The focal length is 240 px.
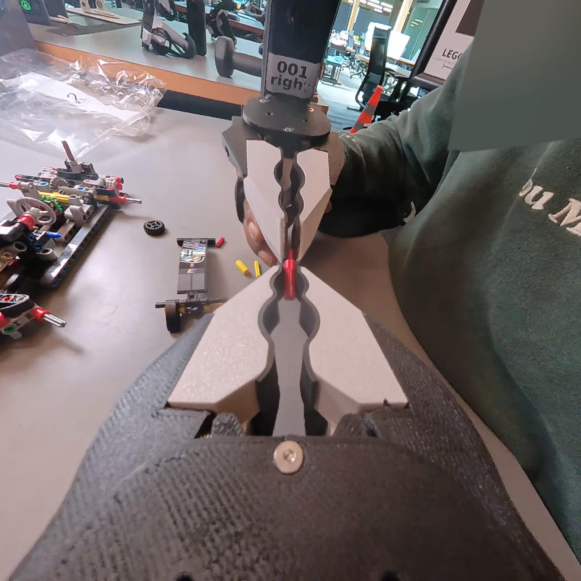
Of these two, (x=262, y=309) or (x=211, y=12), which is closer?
(x=262, y=309)

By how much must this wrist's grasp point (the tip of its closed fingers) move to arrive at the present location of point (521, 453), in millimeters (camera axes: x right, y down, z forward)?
(175, 138, 32)

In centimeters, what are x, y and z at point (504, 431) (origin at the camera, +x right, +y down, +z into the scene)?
(16.8, 11.1, 19.2)

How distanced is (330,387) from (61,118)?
1.746 ft

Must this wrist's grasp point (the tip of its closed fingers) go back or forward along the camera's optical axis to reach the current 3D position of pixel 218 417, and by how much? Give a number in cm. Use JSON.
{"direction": "back", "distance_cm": 9.2}

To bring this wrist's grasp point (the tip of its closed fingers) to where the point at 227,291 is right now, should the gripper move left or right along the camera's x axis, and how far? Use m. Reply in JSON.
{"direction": "left", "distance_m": 0.061}

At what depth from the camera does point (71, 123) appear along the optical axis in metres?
0.35

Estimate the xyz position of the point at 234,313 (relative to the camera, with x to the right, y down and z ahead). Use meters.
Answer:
(-0.022, 0.009, 0.095)

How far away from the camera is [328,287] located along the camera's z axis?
11.2 centimetres

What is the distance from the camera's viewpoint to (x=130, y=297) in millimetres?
212

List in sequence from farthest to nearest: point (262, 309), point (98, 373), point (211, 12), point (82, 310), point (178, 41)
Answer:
1. point (211, 12)
2. point (178, 41)
3. point (82, 310)
4. point (98, 373)
5. point (262, 309)

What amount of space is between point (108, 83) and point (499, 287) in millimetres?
663

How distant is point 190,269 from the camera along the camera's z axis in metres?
0.22

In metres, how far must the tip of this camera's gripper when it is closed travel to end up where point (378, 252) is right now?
0.22

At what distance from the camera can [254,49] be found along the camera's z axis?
1.07 metres

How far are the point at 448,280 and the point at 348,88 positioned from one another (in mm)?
5776

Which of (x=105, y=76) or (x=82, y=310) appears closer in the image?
(x=82, y=310)

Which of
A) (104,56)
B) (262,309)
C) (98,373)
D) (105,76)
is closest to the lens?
(262,309)

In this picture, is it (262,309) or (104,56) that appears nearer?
(262,309)

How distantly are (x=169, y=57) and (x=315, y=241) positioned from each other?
2.123 feet

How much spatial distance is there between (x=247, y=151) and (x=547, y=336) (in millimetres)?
247

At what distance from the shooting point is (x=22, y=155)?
1.033ft

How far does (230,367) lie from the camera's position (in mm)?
74

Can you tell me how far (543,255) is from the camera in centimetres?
17.8

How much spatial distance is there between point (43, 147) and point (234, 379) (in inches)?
18.76

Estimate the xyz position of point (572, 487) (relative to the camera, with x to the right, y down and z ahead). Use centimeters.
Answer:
(18.0, 12.6, 15.6)

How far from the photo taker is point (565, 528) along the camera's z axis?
6.34 inches
